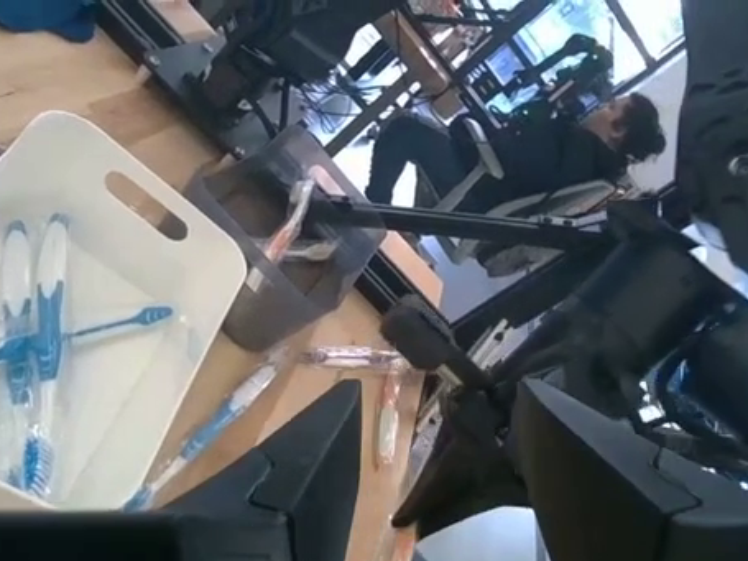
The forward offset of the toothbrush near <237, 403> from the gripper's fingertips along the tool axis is 9 inches.
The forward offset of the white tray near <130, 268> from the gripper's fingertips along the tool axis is 10 inches.
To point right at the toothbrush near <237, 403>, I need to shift 5 inches to the left and 5 inches down.
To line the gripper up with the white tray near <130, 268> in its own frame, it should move 8 inches to the left and 2 inches down.
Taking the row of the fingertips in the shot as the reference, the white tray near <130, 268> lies above it.
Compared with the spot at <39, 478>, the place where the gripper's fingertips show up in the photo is higher.
